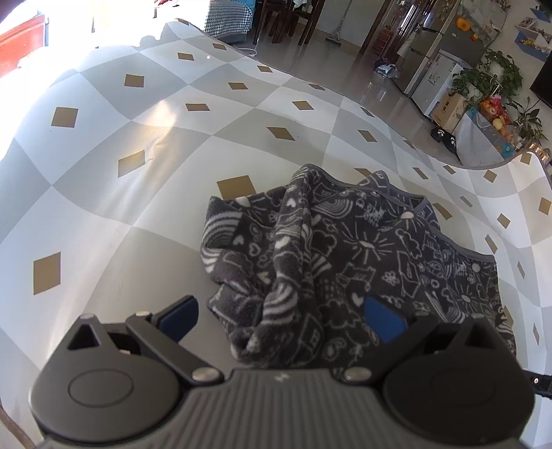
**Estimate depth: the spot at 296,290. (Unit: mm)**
I'd say 163 millimetres.

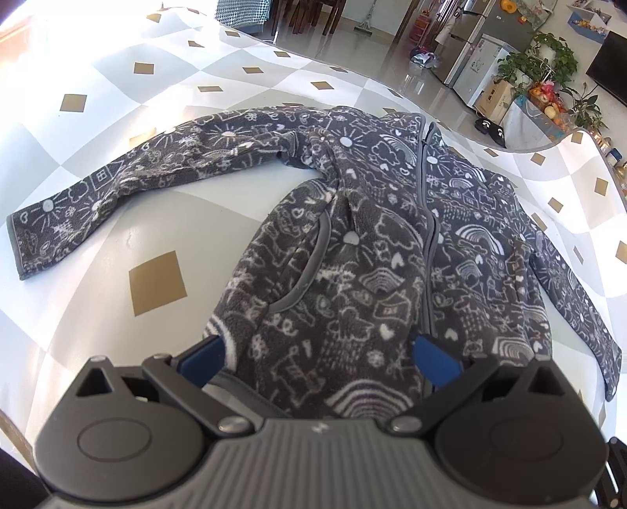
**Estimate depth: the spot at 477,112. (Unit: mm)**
I'd say 1927 millimetres.

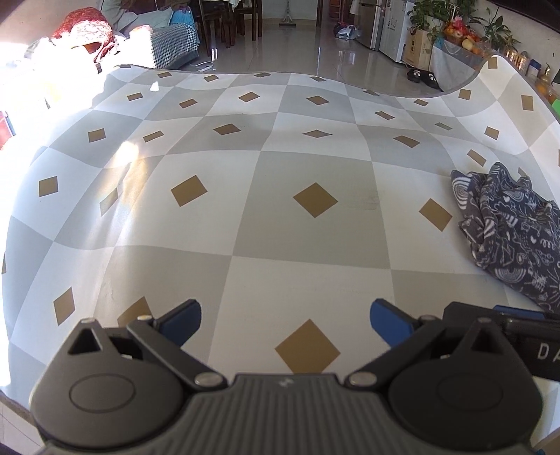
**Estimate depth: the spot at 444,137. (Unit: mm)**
I'd say 465 millimetres.

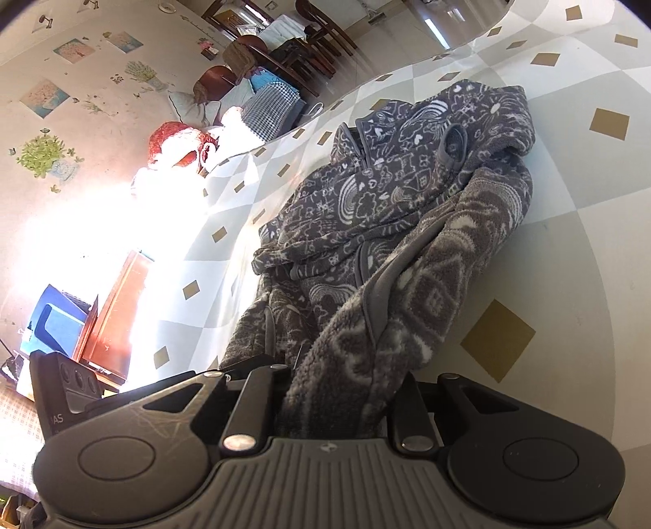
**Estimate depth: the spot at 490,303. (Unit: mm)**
I'd say 194 millimetres.

